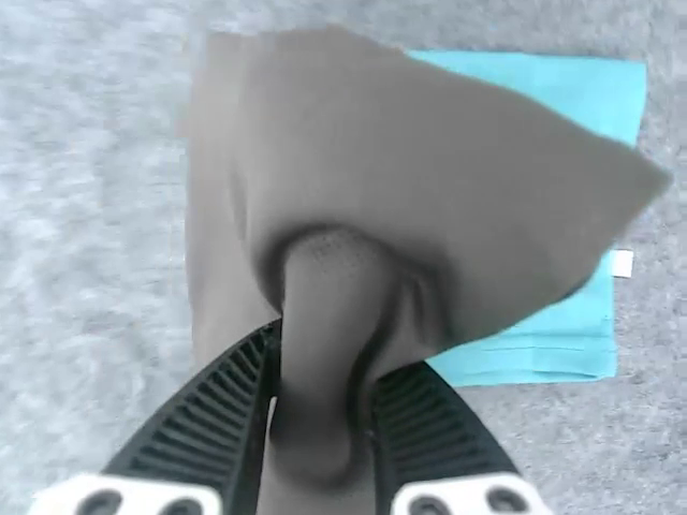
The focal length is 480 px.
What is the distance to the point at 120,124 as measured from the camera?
0.25 m

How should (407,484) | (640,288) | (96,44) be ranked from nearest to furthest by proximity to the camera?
(407,484)
(96,44)
(640,288)

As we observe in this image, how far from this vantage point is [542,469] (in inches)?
11.02

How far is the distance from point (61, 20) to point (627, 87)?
291 millimetres

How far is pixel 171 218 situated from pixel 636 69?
0.835 ft

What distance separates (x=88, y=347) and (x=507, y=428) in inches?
9.17

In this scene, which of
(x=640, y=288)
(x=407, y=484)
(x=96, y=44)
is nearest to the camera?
(x=407, y=484)

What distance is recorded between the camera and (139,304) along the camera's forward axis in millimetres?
255

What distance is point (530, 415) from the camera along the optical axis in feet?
0.91

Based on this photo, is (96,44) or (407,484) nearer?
(407,484)

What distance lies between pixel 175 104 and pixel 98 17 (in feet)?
0.19

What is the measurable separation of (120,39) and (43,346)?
0.16 metres

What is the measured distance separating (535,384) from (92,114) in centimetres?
27.8

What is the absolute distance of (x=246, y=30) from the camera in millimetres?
248

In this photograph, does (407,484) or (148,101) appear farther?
(148,101)

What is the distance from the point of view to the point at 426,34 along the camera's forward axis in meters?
0.26

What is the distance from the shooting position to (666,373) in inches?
11.01

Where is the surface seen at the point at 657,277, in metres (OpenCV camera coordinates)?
(0.171, 0.011, 0.275)

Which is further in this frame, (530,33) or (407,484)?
(530,33)

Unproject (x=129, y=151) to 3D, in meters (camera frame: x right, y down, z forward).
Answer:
(-0.115, -0.055, 0.249)

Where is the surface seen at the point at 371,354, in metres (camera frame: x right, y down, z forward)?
(0.004, 0.024, 0.118)

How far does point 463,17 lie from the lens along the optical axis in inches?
10.11

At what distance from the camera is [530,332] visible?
25.2cm
